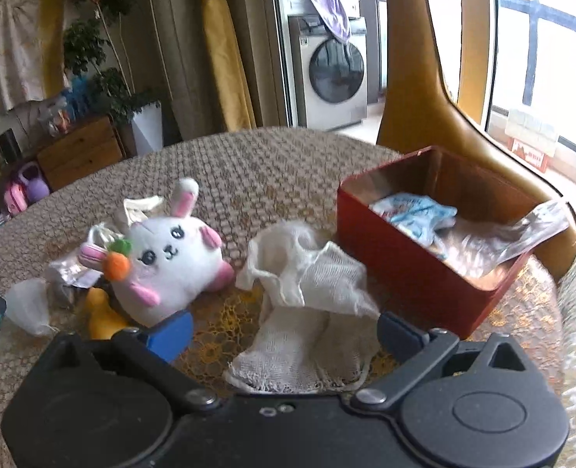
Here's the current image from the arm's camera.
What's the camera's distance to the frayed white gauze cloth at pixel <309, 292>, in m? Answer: 0.191
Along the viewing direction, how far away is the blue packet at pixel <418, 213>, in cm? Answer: 28.3
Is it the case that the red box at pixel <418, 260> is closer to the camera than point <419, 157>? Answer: yes
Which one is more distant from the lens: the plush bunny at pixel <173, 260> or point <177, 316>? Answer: plush bunny at pixel <173, 260>
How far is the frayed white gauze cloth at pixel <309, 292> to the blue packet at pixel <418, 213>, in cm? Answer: 16.5
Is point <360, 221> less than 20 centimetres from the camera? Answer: no
